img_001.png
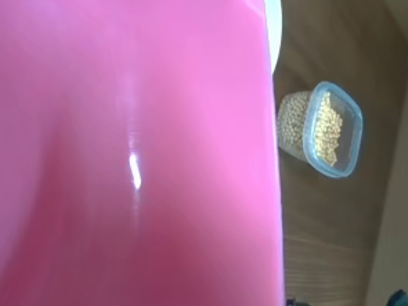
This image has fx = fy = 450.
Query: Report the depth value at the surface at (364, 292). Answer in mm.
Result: 947 mm
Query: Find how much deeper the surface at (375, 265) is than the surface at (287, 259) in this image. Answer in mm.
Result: 291 mm
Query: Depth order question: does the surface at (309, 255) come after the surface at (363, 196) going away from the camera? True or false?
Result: false
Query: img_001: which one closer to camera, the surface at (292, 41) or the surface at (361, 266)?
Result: the surface at (292, 41)
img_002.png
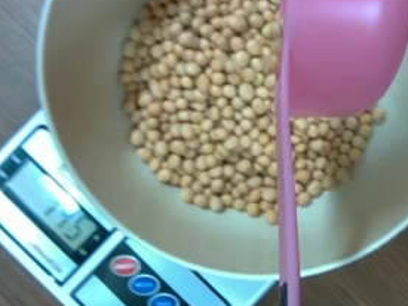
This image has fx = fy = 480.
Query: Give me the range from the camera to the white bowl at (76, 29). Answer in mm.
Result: 209 mm
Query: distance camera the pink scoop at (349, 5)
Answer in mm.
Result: 101 mm
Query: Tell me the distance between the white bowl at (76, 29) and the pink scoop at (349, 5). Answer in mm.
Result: 136 mm
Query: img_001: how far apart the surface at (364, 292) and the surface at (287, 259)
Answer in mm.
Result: 374 mm
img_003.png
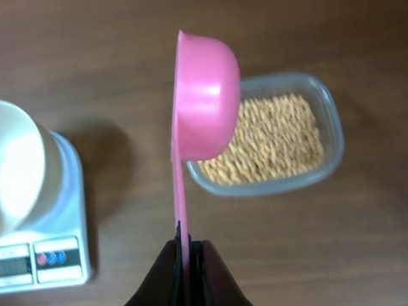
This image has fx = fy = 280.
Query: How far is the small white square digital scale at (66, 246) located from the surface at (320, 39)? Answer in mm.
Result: 437 mm
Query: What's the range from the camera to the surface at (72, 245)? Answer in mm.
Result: 350 mm
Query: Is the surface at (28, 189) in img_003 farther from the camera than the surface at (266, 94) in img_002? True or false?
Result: true
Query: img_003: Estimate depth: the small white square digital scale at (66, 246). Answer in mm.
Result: 351 mm
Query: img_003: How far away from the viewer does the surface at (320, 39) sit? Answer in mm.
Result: 379 mm
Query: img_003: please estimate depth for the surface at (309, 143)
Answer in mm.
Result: 316 mm
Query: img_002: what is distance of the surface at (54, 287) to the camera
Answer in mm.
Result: 270 mm
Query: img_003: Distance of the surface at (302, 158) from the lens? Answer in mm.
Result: 312 mm
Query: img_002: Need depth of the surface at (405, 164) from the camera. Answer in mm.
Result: 199 mm
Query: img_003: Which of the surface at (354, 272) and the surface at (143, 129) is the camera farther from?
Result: the surface at (143, 129)
